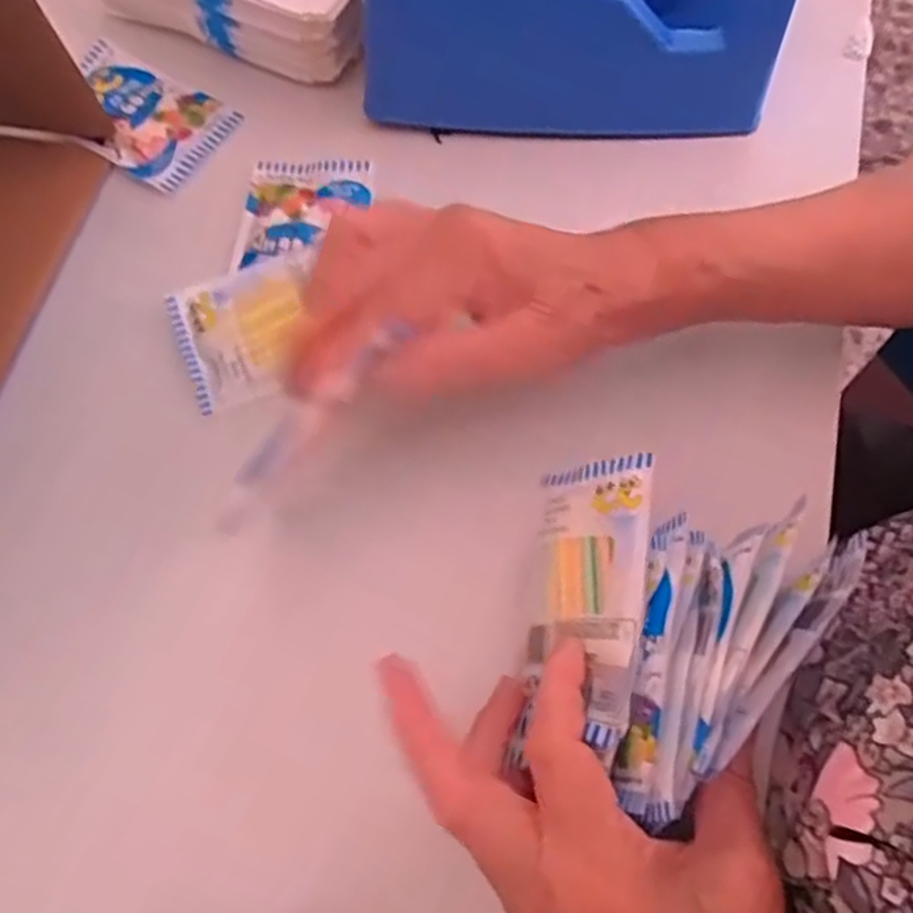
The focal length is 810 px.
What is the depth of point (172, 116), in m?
0.438
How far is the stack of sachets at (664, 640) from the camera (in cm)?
29.0
